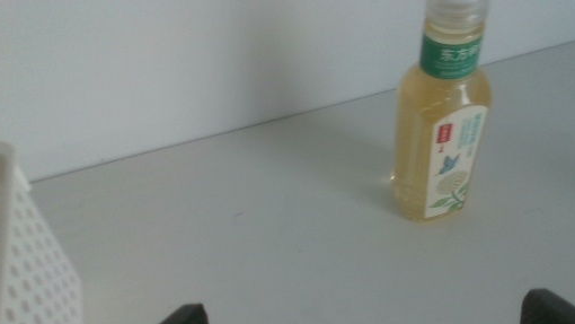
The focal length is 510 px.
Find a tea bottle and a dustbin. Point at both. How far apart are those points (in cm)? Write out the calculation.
Tea bottle: pixel (441, 119), depth ≈ 34.9 cm
Dustbin: pixel (26, 295), depth ≈ 29.2 cm
Difference in the image plane ≈ 27.0 cm
Depth difference = 34.9 - 29.2 = 5.7 cm
Total distance = √(difference in the image plane² + depth difference²) = √(27.0² + 5.7²) = 27.6 cm
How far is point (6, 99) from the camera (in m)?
0.448
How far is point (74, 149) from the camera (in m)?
0.509
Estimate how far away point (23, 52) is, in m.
0.421
